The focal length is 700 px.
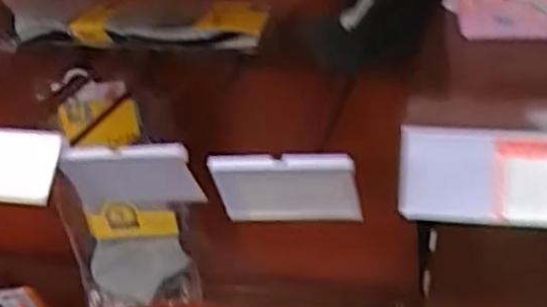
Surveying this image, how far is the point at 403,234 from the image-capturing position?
30.15 inches

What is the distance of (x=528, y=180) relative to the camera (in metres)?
0.31

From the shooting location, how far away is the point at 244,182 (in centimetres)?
39.5

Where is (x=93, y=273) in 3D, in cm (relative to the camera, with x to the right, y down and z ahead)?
(-17.6, 11.9, 72.4)

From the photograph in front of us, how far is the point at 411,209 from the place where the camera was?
1.073 ft

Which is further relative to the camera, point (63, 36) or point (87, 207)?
point (87, 207)

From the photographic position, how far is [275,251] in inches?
32.35

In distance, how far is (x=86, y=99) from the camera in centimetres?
62.3

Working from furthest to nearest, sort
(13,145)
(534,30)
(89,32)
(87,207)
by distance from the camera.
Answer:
(87,207) > (89,32) > (13,145) > (534,30)

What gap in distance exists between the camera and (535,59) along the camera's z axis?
38.9 cm

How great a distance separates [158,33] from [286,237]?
34.1 cm

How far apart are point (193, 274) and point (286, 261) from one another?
0.12 metres

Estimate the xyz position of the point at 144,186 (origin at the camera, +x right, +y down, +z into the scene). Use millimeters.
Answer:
(-75, 20, 430)

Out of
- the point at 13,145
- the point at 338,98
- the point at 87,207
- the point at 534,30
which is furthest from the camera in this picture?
the point at 87,207

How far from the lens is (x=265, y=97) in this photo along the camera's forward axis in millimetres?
634

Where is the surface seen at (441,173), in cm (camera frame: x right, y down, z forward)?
(7.7, 0.9, 31.7)

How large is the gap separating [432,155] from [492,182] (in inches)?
1.21

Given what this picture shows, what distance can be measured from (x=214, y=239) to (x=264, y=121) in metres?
0.21

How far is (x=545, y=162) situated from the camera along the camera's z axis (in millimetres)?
305

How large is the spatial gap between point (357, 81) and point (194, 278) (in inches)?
11.70

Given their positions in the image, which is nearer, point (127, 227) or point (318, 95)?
point (318, 95)

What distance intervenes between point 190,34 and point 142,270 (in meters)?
0.29

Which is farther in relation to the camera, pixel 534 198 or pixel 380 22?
pixel 380 22
